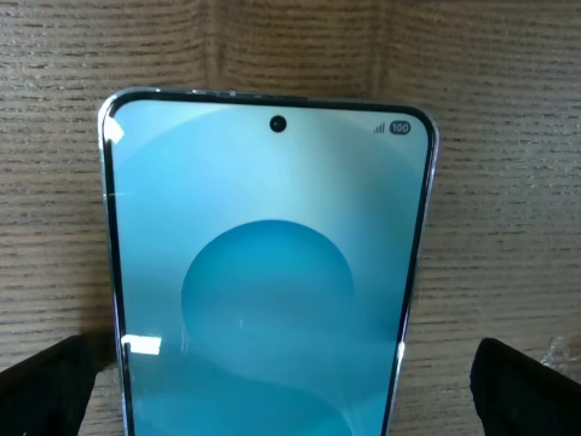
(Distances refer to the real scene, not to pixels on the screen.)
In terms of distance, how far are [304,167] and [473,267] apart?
58mm

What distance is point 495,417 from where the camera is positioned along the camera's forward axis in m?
0.086

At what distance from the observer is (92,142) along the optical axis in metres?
0.083

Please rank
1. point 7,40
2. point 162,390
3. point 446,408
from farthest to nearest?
1. point 446,408
2. point 162,390
3. point 7,40

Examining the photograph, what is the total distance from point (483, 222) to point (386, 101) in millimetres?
43

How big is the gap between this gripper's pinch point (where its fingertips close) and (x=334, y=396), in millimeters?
20

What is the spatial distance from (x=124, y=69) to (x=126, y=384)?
0.238ft

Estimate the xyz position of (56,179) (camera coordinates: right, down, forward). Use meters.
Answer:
(-0.051, -0.008, 0.084)

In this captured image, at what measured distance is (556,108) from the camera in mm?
97

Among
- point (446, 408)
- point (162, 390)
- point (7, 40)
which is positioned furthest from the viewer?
point (446, 408)

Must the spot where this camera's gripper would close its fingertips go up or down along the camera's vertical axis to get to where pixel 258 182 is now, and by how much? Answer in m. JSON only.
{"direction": "up", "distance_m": 0.041}

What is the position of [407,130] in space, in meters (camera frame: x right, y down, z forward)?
(0.025, -0.019, 0.085)

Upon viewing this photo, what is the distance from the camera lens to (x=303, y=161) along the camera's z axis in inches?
3.27

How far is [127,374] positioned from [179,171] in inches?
2.03

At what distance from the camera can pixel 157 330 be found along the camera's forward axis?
9.0 cm

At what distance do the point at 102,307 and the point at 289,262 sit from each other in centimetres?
4.7

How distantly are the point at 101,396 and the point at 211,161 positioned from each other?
7.0cm

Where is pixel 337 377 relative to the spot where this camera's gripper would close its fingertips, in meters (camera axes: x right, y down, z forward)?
(0.013, 0.007, 0.006)

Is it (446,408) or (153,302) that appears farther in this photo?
(446,408)

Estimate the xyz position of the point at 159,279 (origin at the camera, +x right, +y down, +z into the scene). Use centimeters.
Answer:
(-2.9, 1.4, 8.7)

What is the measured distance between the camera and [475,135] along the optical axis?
0.315 ft

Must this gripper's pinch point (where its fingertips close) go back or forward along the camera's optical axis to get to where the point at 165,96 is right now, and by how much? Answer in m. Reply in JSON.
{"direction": "back", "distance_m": 0.018}

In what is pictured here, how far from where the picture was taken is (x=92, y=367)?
95 mm

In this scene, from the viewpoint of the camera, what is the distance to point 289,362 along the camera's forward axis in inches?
3.82

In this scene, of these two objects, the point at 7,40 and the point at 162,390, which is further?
the point at 162,390

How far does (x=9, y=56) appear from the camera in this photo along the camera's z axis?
7.6 cm

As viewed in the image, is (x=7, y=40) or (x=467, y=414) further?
(x=467, y=414)
